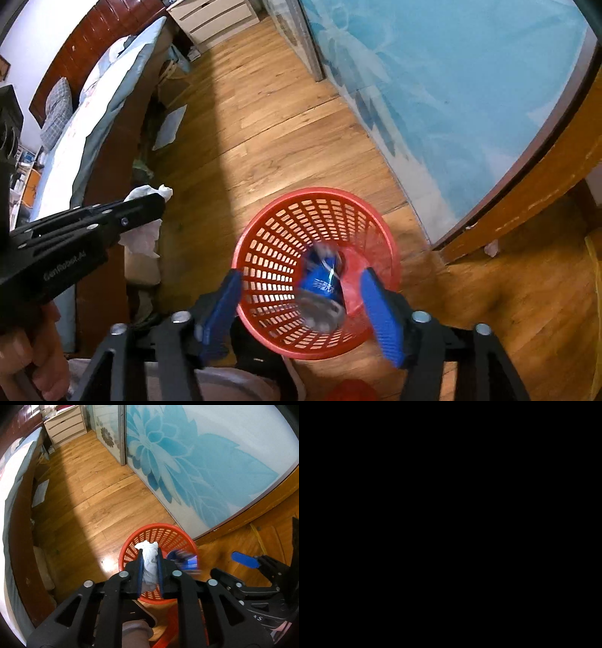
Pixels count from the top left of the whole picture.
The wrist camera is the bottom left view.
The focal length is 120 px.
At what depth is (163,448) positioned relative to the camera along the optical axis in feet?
1.337

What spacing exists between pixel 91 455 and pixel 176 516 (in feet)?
3.163

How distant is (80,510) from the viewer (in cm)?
64.4

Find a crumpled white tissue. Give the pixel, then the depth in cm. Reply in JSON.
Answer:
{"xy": [149, 554], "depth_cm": 10.7}

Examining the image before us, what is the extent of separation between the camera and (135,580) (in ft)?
0.243

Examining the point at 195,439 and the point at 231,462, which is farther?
the point at 195,439

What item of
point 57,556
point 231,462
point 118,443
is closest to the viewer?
point 231,462

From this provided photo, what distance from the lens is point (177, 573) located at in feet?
0.251

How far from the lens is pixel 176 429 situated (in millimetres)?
284

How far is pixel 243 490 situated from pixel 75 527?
2.696ft

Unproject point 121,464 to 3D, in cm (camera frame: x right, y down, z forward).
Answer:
(-21.6, -47.0, 79.7)

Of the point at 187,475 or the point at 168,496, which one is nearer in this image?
the point at 187,475

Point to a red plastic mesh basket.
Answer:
(159, 534)

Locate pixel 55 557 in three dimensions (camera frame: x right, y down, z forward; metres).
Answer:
(-0.595, 0.207, 0.520)

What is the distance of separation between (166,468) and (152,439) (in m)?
0.153

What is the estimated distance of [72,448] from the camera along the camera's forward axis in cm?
89.1

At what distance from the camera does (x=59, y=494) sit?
668mm

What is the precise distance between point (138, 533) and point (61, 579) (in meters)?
0.588

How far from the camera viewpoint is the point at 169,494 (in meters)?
0.584
